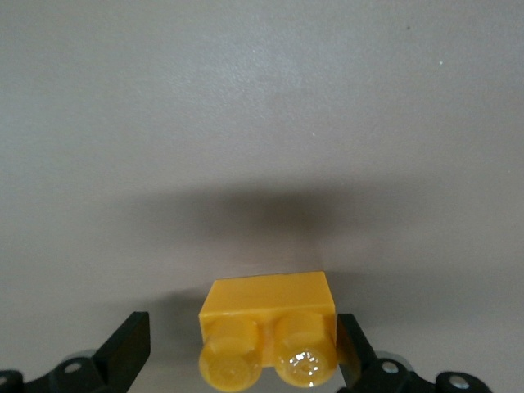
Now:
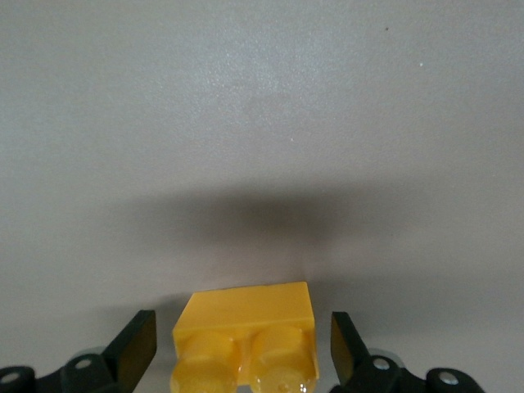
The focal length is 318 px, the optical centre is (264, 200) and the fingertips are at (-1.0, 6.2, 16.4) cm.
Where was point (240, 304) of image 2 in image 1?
[261, 291]
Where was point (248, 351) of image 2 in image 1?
[272, 334]
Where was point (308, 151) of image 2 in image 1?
[329, 146]
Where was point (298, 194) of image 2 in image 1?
[318, 187]
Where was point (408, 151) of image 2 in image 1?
[425, 146]
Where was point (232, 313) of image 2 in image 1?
[254, 299]
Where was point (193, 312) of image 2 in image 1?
[217, 297]
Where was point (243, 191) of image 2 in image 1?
[266, 184]
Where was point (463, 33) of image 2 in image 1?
[482, 33]
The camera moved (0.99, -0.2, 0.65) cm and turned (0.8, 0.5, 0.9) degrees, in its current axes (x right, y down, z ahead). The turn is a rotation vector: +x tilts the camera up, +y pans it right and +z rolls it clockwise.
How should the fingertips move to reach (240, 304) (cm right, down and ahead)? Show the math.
Match in image 1: (261, 291)
Lens distortion: small
With the camera's turn undone = (261, 291) rotated by (-0.8, -0.5, -0.9) degrees = (260, 296)
Disparity in x = 260 - 240 = 20 px
Pixels from centre = 260 - 264 = -4 px
Depth = (focal length * move right - pixels from centre * move ahead) / disparity = (318 * 0.99 - (-4) * 0.65) / 20 = (314.82 - (-2.6)) / 20 = 317.42 / 20 = 15.9 cm
Right of the camera = (x - centre x) * depth / focal length = (240 - 264) * 15.9 / 318 = -1.2 cm
Down from the camera = (y - centre y) * depth / focal length = (304 - 200) * 15.9 / 318 = 5.2 cm
Offset = (right, down, depth) - fingertips = (-1.2, 5.2, 15.9) - (-1.0, 6.2, 16.4) = (-0.2, -1.0, -0.5) cm
If I closed now, would that point be between the fingertips? maybe
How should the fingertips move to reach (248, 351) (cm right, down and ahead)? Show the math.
Match in image 1: (272, 334)
Lens distortion: small
With the camera's turn undone = (272, 334) rotated by (-0.8, -0.5, -0.9) degrees = (271, 339)
Disparity in x = 271 - 248 = 23 px
Pixels from centre = 271 - 264 = 7 px
Depth = (focal length * move right - pixels from centre * move ahead) / disparity = (318 * 0.99 - 7 * 0.65) / 23 = (314.82 - 4.55) / 23 = 310.27 / 23 = 13.5 cm
Right of the camera = (x - centre x) * depth / focal length = (248 - 264) * 13.5 / 318 = -0.7 cm
Down from the camera = (y - centre y) * depth / focal length = (351 - 200) * 13.5 / 318 = 6.4 cm
Offset = (right, down, depth) - fingertips = (-0.7, 6.4, 13.5) - (-1.0, 6.2, 16.4) = (0.3, 0.2, -2.9) cm
If I closed now, would that point be between the fingertips? maybe
